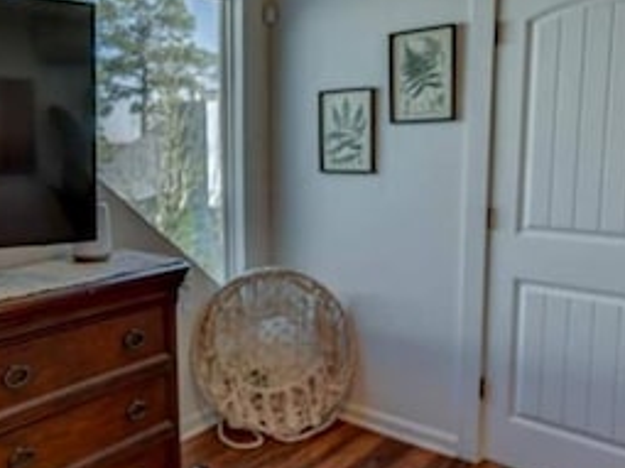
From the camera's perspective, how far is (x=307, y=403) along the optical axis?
2.81 meters

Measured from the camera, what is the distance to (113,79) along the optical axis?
2.36m

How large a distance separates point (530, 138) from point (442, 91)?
382 millimetres

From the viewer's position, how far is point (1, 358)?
5.12 feet

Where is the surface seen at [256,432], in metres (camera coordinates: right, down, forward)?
(-0.27, 0.87, 2.79)

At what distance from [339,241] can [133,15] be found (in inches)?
53.2

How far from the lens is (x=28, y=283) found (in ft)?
5.74

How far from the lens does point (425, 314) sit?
2.77m

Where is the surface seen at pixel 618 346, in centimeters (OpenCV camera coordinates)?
(102, 38, 235)

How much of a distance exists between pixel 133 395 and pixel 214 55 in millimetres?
1616

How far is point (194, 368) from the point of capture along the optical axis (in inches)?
109

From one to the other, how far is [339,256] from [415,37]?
3.33ft

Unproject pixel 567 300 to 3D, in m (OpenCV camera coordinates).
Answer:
(0.89, 0.23, 2.43)

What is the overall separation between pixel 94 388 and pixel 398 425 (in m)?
1.53

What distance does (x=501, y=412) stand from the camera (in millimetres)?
2640

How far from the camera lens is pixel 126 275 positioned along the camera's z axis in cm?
188

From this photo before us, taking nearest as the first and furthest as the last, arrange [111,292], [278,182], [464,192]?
[111,292], [464,192], [278,182]

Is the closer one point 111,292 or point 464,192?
point 111,292

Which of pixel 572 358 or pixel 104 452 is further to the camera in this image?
pixel 572 358

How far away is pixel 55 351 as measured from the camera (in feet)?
5.60

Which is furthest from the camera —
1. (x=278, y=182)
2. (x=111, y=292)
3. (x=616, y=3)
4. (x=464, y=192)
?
(x=278, y=182)

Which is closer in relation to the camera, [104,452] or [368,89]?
[104,452]

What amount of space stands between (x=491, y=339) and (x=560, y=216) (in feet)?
1.82
